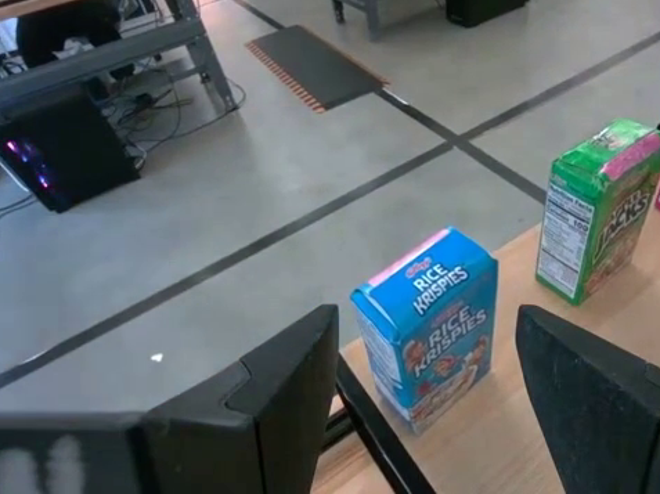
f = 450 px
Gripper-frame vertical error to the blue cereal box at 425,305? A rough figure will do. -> down by 0.05 m
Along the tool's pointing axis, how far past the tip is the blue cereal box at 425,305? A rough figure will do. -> 0.10 m
